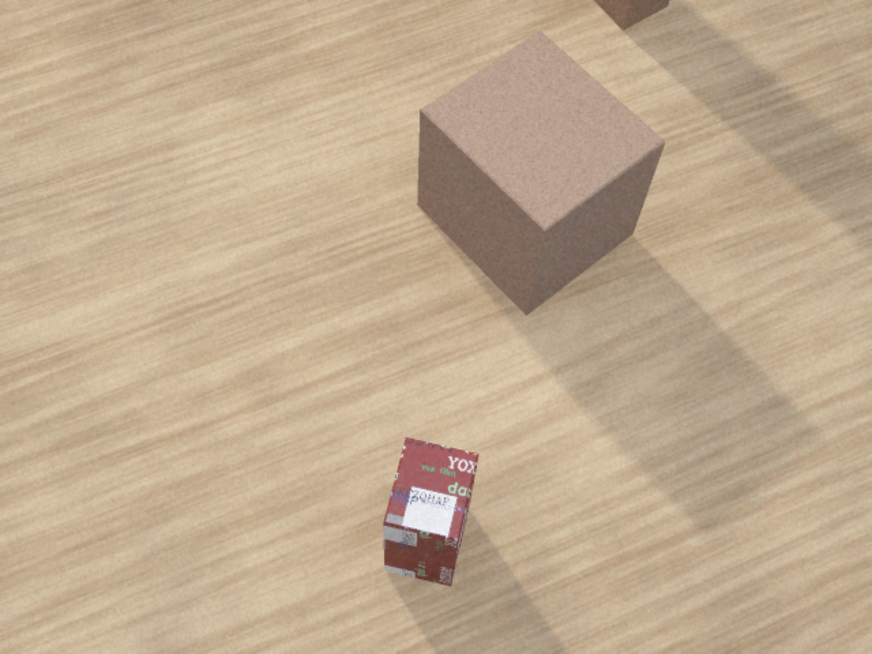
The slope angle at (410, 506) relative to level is 0°.
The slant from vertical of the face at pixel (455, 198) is 0°.
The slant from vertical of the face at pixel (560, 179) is 90°.
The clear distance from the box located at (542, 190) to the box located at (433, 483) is 9.3 cm.
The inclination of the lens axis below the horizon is 63°.
